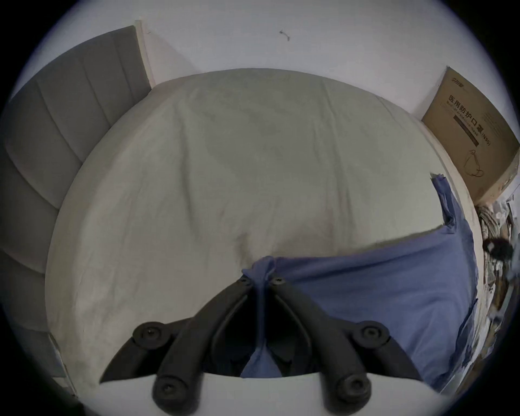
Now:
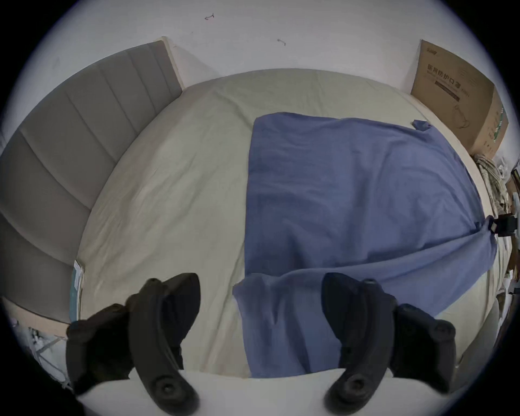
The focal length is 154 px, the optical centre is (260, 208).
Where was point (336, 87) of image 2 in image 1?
[350, 113]
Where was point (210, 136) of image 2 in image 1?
[130, 236]
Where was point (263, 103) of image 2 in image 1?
[229, 147]
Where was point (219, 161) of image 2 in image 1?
[141, 310]
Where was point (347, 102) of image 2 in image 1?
[370, 153]
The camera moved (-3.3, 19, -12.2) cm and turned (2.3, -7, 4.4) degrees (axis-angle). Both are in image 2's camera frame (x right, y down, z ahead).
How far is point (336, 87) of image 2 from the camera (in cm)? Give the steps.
Same point in image 1: (350, 113)
Lens distortion: too large to triangulate
Depth by eye ≈ 38.7 cm
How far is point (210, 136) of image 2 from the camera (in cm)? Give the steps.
Same point in image 1: (130, 236)
Lens distortion: too large to triangulate
Depth by eye ≈ 27.3 cm
